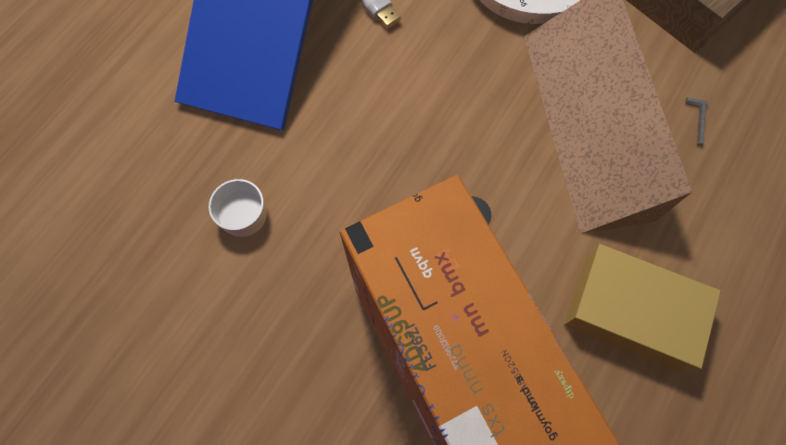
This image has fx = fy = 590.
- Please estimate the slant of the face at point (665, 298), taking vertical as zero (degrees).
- 90°
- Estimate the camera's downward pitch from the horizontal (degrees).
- 71°
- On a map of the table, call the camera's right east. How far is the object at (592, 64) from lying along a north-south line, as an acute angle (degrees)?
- 9°
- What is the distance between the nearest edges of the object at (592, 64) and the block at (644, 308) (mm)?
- 14 millimeters
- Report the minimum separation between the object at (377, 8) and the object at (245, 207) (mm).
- 148 millimeters
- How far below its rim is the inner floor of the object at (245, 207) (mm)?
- 14 millimeters
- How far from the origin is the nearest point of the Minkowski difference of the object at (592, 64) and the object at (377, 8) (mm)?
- 87 millimeters
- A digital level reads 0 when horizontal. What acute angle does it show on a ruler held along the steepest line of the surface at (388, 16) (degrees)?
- 1°
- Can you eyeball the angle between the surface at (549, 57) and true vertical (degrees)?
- 46°
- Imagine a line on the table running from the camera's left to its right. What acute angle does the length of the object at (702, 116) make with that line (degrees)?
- 77°
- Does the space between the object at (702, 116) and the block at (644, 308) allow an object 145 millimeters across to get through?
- No
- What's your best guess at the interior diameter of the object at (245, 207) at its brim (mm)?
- 30 millimeters
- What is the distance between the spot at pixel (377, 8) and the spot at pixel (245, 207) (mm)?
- 166 millimeters
